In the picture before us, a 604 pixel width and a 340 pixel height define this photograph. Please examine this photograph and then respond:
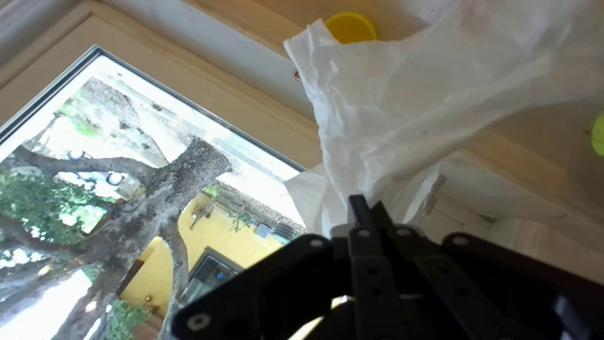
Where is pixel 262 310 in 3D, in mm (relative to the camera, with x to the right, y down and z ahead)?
(-11, 36, 90)

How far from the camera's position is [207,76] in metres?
0.43

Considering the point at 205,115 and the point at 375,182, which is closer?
the point at 375,182

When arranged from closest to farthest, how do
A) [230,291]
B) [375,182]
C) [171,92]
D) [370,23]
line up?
[230,291]
[375,182]
[370,23]
[171,92]

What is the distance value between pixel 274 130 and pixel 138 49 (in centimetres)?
19.8

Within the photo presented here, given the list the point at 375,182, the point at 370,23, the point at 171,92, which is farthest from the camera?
the point at 171,92

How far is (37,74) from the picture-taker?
1.329 ft

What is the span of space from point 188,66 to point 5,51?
19.7cm

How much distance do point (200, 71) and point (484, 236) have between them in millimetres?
392

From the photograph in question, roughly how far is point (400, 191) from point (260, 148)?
27.4cm

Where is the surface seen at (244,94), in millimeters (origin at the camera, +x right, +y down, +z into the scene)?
(-74, -96, 425)

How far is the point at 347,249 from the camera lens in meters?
0.12

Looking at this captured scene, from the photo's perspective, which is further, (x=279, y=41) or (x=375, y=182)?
(x=279, y=41)

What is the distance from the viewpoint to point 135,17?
17.02 inches

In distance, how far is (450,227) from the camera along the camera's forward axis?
16.00 inches

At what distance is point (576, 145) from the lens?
354 mm

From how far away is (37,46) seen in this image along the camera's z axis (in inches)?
16.12

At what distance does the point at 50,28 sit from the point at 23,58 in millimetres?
49

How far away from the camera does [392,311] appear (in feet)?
0.26

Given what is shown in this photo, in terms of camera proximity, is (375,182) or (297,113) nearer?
(375,182)

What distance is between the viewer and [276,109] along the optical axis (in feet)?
1.39

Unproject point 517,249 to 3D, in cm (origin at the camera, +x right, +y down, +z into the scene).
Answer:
(22.1, 8.0, 35.9)
